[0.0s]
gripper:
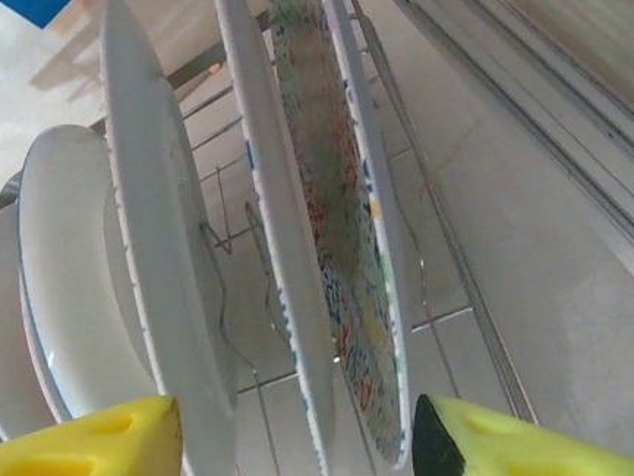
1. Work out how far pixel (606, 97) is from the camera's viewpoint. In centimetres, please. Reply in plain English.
Around 37.3 centimeters.
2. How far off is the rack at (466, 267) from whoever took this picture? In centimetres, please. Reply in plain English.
Maybe 34.9 centimeters.
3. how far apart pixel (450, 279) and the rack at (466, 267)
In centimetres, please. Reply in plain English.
About 1.4 centimeters.
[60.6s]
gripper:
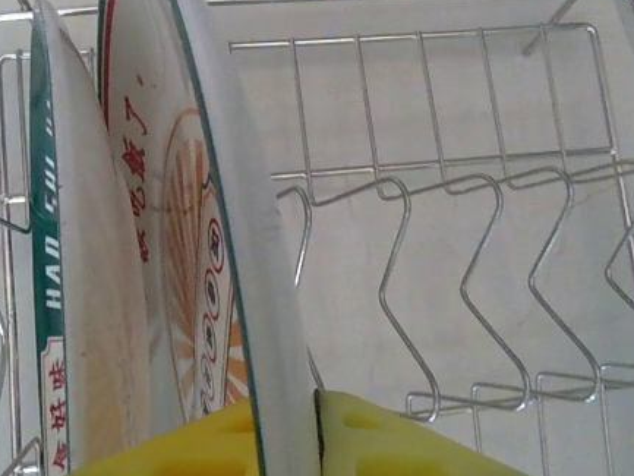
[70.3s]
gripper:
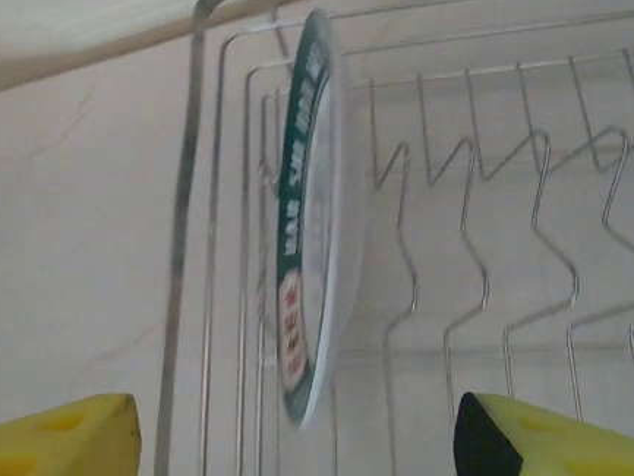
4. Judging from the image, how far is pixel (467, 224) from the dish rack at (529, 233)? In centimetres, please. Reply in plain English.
Close to 3.5 centimeters.
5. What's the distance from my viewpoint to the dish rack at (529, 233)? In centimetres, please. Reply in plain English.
About 34.0 centimeters.
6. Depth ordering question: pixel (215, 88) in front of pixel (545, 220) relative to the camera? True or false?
False.
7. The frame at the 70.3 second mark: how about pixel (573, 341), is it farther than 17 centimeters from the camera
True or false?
True.
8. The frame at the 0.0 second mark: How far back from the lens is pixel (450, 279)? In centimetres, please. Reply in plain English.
35.8 centimeters, roughly.
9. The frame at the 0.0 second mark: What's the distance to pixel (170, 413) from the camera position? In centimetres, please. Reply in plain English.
Approximately 8.6 centimeters.
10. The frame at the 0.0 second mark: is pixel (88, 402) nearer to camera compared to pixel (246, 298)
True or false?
True.
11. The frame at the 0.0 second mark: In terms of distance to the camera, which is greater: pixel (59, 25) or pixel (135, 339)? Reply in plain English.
Probably pixel (59, 25).
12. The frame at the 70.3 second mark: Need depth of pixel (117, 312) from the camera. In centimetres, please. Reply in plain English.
I'd estimate 36.9 centimeters.
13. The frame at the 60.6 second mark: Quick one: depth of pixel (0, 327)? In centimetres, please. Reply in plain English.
25.0 centimeters or so.
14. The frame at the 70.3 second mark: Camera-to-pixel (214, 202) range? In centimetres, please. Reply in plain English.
About 37.8 centimeters from the camera.
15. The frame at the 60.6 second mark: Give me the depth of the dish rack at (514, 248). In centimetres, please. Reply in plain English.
It's about 29.0 centimeters away.
